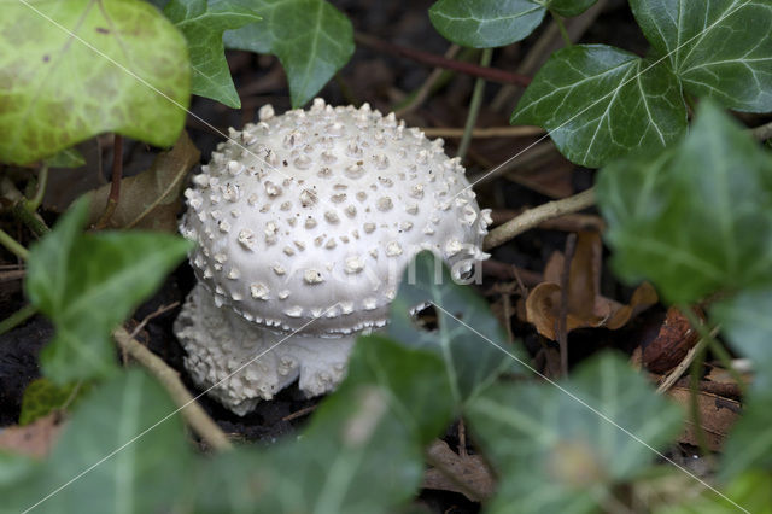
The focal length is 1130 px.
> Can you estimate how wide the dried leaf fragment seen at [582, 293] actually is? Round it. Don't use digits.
three centimetres
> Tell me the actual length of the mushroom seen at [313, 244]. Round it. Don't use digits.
eight centimetres
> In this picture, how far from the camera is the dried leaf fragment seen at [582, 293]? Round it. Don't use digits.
thirty-four centimetres
